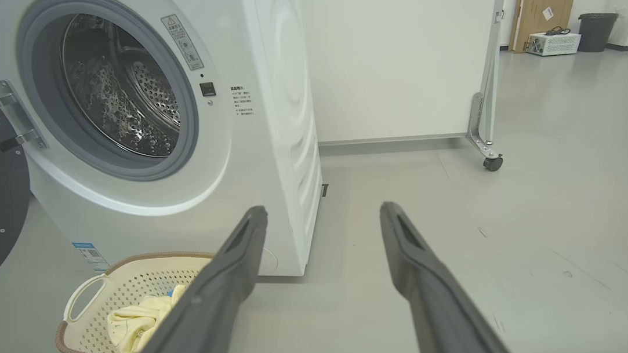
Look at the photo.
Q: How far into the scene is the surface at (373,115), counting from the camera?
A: Roughly 109.8 cm.
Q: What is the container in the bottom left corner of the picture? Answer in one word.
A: Basket
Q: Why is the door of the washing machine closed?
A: It isn't closed; the washing machine's door is open.
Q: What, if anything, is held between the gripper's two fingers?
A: Nothing, it's empty
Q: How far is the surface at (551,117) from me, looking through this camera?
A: Looks like 127.9 cm.
